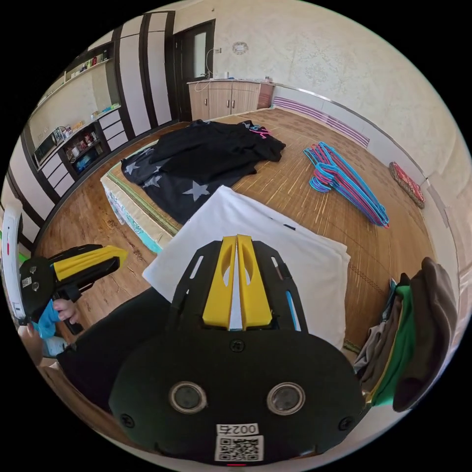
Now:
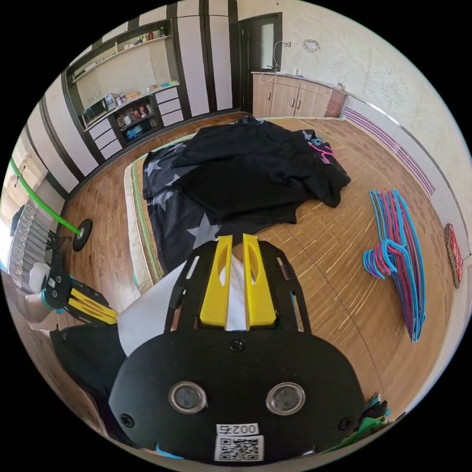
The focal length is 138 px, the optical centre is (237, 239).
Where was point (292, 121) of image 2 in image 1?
[231, 118]
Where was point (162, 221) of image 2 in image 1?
[159, 193]
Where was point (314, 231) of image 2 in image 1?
[270, 175]
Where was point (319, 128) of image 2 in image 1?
[254, 118]
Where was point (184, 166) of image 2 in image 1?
[160, 160]
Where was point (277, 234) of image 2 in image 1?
[246, 180]
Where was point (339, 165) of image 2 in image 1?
[275, 139]
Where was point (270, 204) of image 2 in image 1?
[236, 165]
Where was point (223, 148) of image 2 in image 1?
[188, 143]
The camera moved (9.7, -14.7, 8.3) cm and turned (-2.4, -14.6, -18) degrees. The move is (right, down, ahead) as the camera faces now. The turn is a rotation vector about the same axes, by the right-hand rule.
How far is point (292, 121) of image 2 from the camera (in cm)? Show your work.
Same point in image 1: (231, 118)
Lens distortion: too large to triangulate
Depth ≈ 62.5 cm
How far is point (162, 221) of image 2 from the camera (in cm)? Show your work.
Same point in image 1: (159, 193)
Lens distortion: too large to triangulate
Depth ≈ 28.6 cm
